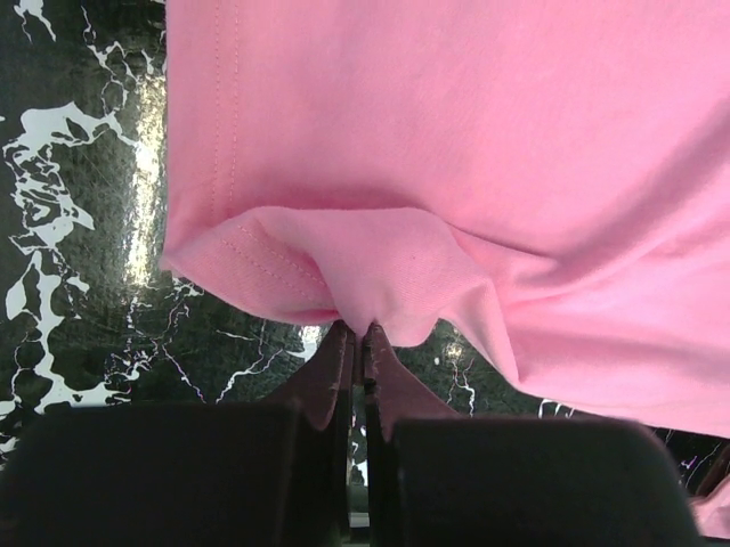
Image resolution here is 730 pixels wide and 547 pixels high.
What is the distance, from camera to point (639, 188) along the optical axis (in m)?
0.198

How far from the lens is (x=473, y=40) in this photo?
160 millimetres

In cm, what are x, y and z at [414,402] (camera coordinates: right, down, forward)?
(0.9, 2.3, 8.1)

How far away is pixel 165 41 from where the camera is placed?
144mm

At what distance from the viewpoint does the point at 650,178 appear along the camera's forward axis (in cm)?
19.8

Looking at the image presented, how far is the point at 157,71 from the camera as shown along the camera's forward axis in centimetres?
14.7

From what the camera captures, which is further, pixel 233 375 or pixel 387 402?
pixel 233 375

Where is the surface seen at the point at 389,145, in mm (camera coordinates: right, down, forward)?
(9, -50, 168)

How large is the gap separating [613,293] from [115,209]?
8.57 inches

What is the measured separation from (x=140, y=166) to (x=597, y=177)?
18.5cm

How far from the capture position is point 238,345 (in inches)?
7.53

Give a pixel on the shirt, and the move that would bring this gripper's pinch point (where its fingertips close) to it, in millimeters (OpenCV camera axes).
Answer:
[456, 137], offset (37, -74, 23)

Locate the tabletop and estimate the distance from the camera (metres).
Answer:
(80, 227), 0.160 metres

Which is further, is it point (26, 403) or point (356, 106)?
point (26, 403)

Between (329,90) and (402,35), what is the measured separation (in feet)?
0.104

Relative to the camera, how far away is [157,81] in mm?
148

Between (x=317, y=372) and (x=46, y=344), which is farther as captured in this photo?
(x=46, y=344)

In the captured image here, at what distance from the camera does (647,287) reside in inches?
8.48

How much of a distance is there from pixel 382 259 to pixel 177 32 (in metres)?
0.099
